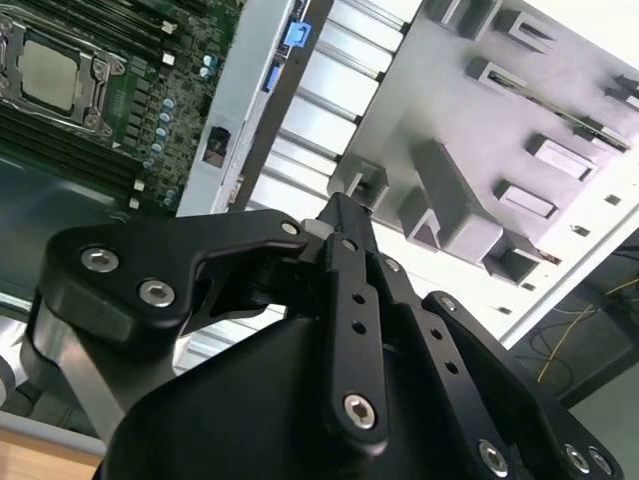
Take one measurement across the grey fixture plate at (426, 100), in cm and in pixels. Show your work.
True size: about 20.2 cm
Edge pixels: (385, 77), (587, 183)
Size in pixels = sqrt((587 - 385)^2 + (183 - 77)^2) = 228 px
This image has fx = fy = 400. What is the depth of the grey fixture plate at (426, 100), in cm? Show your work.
Depth = focal length * true size / size in pixels = 400 * 20.2 / 228 = 35.4 cm
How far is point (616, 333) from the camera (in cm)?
153.2
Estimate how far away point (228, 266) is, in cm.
9.7
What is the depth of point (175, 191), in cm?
36.5
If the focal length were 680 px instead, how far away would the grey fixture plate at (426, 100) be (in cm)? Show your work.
Depth = focal length * true size / size in pixels = 680 * 20.2 / 228 = 60.2 cm
